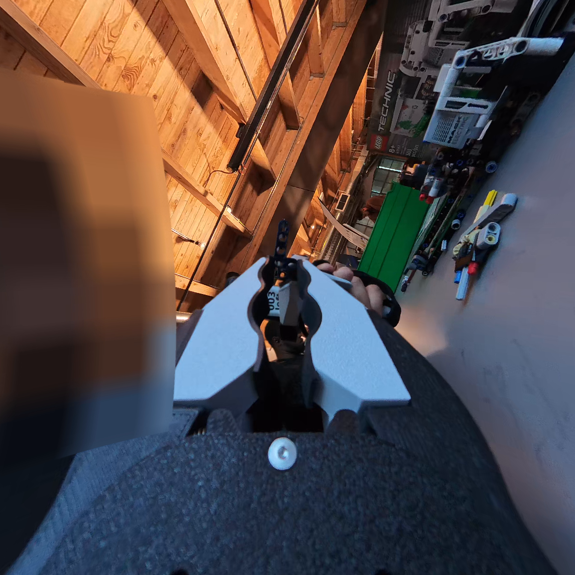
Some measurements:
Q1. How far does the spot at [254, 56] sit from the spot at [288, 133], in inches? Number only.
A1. 60.3

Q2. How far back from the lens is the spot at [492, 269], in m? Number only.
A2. 0.142

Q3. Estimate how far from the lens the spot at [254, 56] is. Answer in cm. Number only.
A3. 352.5

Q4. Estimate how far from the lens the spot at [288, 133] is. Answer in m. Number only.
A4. 4.957

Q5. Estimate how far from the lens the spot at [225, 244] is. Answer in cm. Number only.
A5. 450.1

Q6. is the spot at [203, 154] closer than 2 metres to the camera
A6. no

